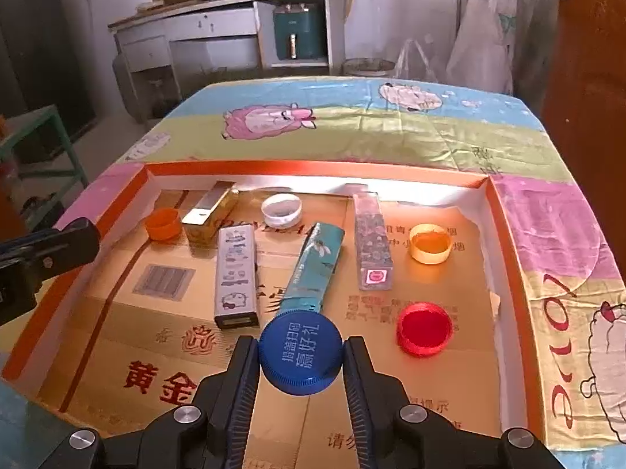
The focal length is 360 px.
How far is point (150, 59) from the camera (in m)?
1.569
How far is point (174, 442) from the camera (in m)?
0.067
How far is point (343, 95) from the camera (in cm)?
45.5
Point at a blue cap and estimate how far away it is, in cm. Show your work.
Position in the image: (302, 344)
Endpoints: (300, 310), (300, 395)
Span in pixels = 395 - 310 = 85 px
Physical span ≈ 3.0 cm
Depth = focal length * physical span / span in pixels = 360 * 3.0 / 85 = 12.7 cm
